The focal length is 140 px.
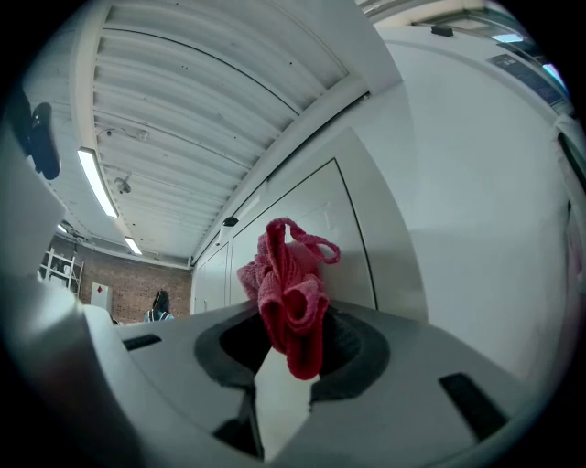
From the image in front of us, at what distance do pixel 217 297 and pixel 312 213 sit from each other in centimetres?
33.2

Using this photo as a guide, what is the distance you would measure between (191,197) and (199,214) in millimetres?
422

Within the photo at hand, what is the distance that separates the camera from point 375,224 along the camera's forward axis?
9.0cm

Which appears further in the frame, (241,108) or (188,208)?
(188,208)

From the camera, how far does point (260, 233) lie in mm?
210

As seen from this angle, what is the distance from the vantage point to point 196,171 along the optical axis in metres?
1.24

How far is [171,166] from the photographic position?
1099 mm

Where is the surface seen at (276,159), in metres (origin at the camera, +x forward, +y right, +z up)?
(1.064, -0.133, 0.590)

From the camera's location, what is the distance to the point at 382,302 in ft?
0.24

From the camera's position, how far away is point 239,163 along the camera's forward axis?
1.25 m

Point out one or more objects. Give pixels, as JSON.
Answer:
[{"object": "cloth", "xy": [287, 292]}]

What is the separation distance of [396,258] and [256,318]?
96 mm

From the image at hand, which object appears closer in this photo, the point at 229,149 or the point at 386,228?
the point at 386,228

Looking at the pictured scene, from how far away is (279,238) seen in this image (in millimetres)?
96

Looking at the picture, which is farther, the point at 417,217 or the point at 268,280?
the point at 417,217

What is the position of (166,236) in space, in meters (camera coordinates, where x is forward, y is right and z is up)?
(2.431, -2.787, -0.124)

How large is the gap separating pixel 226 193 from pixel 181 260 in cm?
367.5

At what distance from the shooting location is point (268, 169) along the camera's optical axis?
3.767 ft
